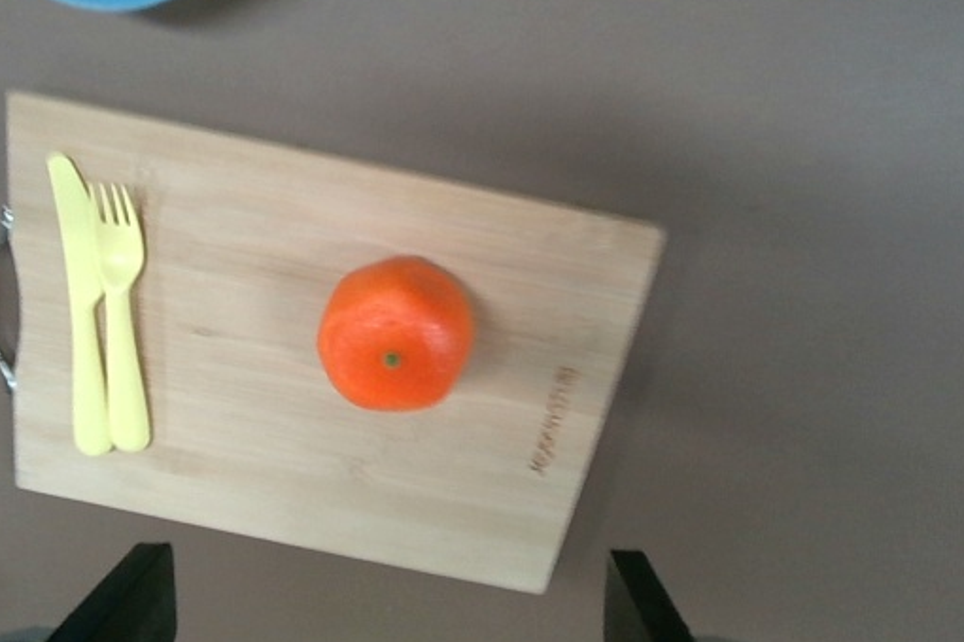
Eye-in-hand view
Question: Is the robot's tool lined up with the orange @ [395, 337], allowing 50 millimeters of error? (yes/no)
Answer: Yes.

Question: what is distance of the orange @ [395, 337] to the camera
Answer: Somewhere near 332 millimeters.

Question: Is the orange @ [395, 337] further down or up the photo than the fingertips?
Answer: The orange @ [395, 337] is further up in the photo.

